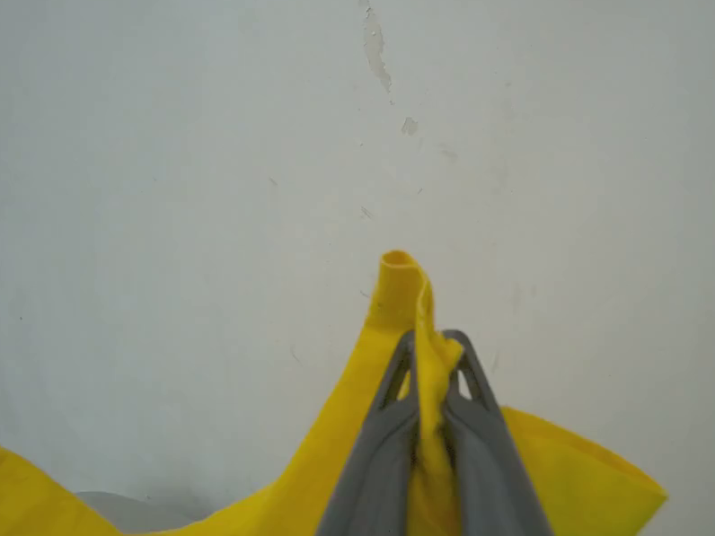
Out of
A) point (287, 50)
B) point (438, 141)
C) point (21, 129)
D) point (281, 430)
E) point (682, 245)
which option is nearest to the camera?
point (682, 245)

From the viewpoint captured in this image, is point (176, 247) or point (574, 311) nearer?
point (574, 311)

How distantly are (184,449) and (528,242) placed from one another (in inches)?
25.62

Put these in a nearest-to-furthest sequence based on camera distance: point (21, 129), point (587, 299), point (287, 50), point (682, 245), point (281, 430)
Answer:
point (682, 245)
point (587, 299)
point (287, 50)
point (281, 430)
point (21, 129)

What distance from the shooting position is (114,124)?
2.221 ft

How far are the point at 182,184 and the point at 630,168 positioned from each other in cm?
54.0

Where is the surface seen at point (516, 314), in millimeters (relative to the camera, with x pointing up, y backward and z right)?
(-47, -423, 158)

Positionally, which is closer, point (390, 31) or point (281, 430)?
point (390, 31)

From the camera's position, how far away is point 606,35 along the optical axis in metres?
0.349

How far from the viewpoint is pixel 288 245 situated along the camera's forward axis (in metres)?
0.563

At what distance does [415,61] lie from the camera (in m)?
0.441

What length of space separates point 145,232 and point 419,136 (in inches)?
17.39

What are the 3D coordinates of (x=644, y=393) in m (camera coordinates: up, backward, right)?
(-0.118, -0.370, 0.267)

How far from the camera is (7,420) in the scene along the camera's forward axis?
1.069 m

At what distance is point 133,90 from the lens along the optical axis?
0.646m

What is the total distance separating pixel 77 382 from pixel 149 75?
57.0cm

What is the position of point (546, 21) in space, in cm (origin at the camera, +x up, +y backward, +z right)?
(21.9, -37.3, 16.6)

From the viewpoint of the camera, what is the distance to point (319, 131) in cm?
51.2

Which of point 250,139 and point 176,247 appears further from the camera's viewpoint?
point 176,247

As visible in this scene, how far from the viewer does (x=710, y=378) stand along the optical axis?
338 millimetres

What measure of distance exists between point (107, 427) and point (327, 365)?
1.751ft

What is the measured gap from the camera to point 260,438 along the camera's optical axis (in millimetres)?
660

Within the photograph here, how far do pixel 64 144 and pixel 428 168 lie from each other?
0.592 metres
